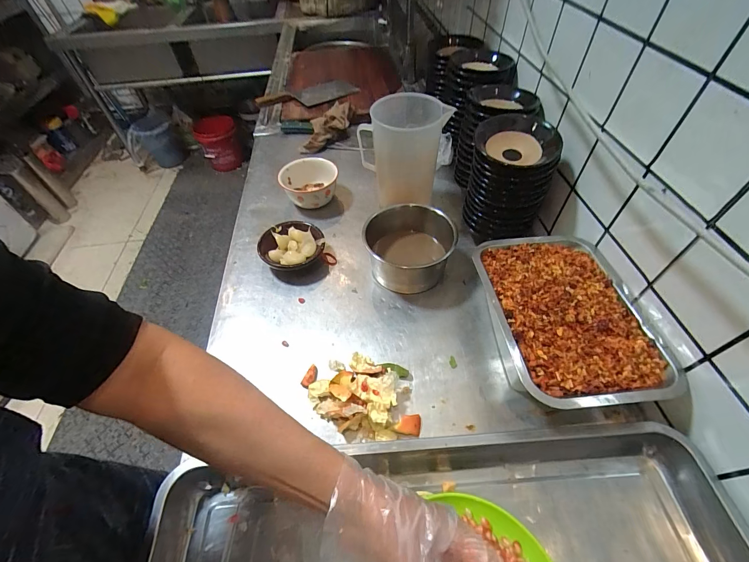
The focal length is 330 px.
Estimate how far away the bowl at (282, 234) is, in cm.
62.8
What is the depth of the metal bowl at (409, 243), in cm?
59.8
